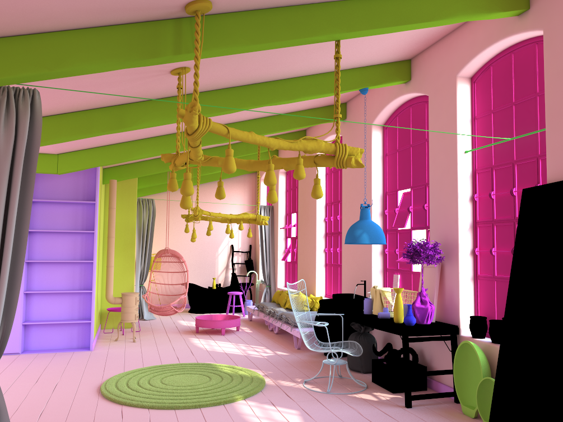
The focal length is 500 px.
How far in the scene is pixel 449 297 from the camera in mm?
5573

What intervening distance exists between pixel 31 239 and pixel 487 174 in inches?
263

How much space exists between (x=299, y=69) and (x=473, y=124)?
207 centimetres

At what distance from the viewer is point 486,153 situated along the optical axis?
5400 mm

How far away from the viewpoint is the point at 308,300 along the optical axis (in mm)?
9143

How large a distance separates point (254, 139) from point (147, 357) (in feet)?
16.2

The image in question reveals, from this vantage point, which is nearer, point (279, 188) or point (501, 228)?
point (501, 228)

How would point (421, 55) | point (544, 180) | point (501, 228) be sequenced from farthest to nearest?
1. point (421, 55)
2. point (501, 228)
3. point (544, 180)

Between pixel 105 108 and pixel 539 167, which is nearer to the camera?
pixel 539 167

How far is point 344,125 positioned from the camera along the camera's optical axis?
28.0ft

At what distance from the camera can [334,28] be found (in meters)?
3.99

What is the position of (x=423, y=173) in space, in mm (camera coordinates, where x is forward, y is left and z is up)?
(6550, -1877, 495)

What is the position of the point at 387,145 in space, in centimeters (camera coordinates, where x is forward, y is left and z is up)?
(750, -161, 99)

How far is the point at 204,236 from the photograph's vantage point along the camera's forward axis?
1384 centimetres

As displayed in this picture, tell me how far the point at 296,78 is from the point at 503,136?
96.5 inches

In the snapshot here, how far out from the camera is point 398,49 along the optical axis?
592 centimetres

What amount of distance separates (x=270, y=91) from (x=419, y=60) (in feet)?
6.55

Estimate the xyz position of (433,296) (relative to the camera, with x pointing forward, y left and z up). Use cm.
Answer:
(565, -174, -98)

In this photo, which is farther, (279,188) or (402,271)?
(279,188)

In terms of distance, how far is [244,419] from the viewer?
4.70 metres

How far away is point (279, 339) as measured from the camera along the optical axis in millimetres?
8907

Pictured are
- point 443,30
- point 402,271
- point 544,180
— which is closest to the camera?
point 544,180

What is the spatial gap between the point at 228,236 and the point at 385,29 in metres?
10.4
